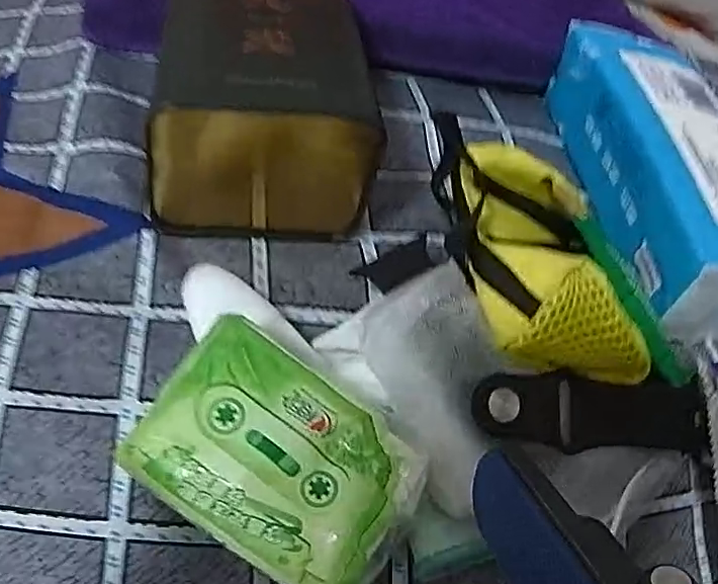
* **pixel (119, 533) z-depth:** 6.3 inches.
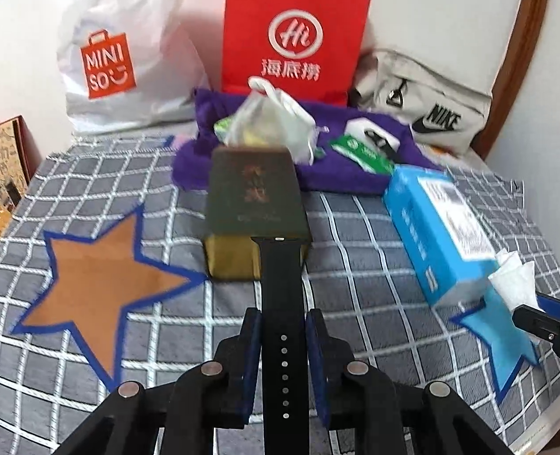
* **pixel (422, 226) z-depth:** 9.7 inches.
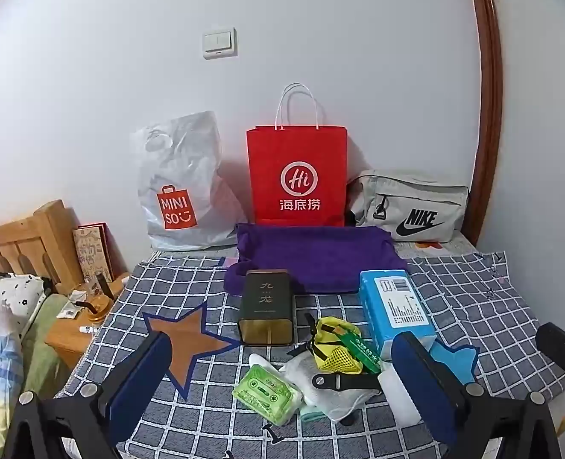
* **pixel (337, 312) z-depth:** 17.1 inches.
